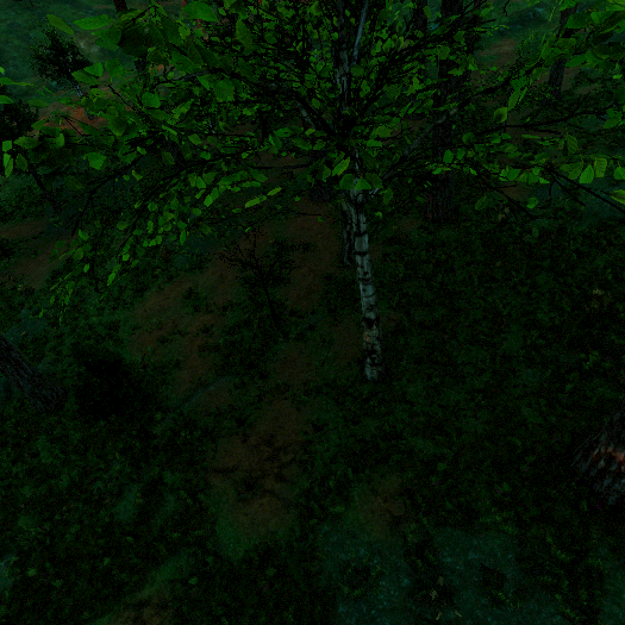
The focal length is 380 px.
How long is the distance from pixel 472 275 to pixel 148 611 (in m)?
12.4

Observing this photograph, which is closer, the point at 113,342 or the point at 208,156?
the point at 208,156

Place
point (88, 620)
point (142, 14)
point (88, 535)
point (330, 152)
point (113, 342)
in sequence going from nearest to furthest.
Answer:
point (142, 14), point (330, 152), point (88, 620), point (88, 535), point (113, 342)

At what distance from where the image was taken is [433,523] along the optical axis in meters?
7.32

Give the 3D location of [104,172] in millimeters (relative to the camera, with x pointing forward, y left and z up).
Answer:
(30008, 15563, 10562)

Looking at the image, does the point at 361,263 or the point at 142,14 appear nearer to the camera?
the point at 142,14

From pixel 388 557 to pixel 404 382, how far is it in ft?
13.8

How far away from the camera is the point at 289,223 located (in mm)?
19612

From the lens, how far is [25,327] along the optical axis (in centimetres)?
1951

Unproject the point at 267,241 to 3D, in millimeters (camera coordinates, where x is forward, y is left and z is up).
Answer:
(19031, 2147, 3502)

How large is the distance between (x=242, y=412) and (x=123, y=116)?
312 inches

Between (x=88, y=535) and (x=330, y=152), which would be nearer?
(x=330, y=152)

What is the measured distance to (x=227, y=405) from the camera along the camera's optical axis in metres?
11.3

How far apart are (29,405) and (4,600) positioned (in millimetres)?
8208

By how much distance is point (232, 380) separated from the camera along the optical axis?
12.3 m

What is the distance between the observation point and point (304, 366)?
1195cm

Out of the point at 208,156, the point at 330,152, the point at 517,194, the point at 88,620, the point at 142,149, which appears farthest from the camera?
the point at 517,194

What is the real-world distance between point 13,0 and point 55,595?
7725cm

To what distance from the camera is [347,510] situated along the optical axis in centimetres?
789

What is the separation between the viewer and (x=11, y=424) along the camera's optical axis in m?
15.1

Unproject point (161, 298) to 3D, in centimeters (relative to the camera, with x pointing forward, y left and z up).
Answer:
(1766, 672, 62)

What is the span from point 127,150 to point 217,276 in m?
12.8

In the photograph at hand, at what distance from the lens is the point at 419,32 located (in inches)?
266
